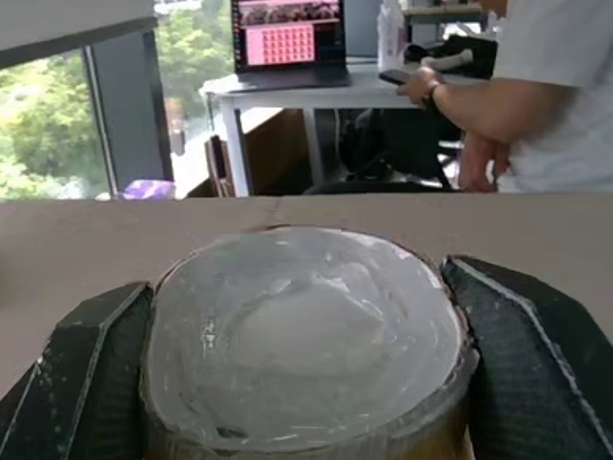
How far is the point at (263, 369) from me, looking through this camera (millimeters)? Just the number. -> 90
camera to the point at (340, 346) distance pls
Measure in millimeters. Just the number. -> 93
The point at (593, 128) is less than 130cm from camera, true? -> yes
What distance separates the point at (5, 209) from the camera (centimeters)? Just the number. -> 68.7
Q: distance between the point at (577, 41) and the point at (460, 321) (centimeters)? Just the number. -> 102.0
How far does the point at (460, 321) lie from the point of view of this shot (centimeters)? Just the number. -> 9.4
